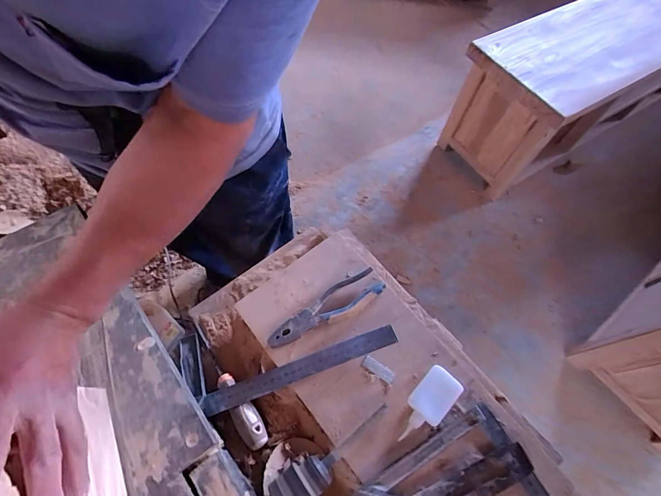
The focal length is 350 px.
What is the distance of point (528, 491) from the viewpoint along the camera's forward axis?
42.6 centimetres

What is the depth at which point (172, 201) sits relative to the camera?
0.982 feet

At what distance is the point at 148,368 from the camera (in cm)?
42.6

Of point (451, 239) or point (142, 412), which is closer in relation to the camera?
point (142, 412)

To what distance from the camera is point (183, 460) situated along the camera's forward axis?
15.15 inches

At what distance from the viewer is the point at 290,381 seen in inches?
18.73

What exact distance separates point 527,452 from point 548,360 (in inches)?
37.08

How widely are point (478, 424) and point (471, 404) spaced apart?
25mm

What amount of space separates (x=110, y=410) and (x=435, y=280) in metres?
1.184

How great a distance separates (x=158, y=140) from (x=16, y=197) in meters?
1.430

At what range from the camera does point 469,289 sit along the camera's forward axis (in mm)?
1321

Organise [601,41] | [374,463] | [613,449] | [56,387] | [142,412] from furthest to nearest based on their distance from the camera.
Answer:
[601,41]
[613,449]
[374,463]
[142,412]
[56,387]

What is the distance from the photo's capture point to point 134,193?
1.006ft

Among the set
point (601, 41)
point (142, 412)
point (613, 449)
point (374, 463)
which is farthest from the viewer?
point (601, 41)

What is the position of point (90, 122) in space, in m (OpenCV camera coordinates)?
(-0.243, -0.127, 0.355)

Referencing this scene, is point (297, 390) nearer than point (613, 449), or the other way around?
point (297, 390)

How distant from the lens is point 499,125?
1438 millimetres

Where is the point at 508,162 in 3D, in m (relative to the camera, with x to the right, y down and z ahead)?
(0.787, -0.381, 1.555)

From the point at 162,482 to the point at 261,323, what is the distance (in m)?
0.213

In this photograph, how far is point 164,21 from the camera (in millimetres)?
196

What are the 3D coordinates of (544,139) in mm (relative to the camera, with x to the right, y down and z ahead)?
(818, -415, 1340)

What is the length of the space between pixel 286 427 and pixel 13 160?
1.599 meters
